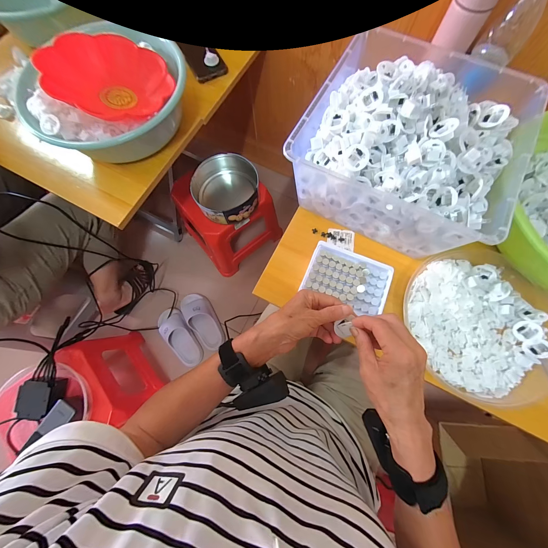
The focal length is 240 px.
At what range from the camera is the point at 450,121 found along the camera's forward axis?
0.316m

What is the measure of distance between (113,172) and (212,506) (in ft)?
1.967

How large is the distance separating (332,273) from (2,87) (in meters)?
0.881

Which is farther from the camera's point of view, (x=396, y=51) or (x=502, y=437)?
(x=502, y=437)

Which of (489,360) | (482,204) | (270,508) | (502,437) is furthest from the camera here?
(502,437)

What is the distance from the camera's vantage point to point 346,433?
379mm

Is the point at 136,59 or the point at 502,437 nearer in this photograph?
the point at 136,59

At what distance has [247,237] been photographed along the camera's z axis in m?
1.058

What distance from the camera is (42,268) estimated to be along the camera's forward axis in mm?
624

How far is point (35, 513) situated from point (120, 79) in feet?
2.131

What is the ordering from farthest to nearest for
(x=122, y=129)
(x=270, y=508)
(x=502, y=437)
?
(x=502, y=437) → (x=122, y=129) → (x=270, y=508)

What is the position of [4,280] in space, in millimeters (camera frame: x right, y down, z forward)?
(-636, 16, 570)

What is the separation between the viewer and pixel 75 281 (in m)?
0.712

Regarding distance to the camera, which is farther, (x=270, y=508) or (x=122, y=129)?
(x=122, y=129)

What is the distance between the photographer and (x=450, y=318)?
38.6 cm

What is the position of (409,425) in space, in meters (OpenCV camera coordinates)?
(0.134, 0.149, 0.239)

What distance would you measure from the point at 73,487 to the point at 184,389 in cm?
12.5

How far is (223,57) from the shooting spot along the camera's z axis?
0.575 metres

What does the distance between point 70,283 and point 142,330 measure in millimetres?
307

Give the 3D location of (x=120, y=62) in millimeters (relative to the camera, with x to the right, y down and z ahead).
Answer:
(-299, -413, 472)

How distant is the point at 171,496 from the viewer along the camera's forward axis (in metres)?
0.167

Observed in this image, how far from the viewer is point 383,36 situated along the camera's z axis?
0.393 m

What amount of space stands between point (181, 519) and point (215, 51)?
0.802 metres
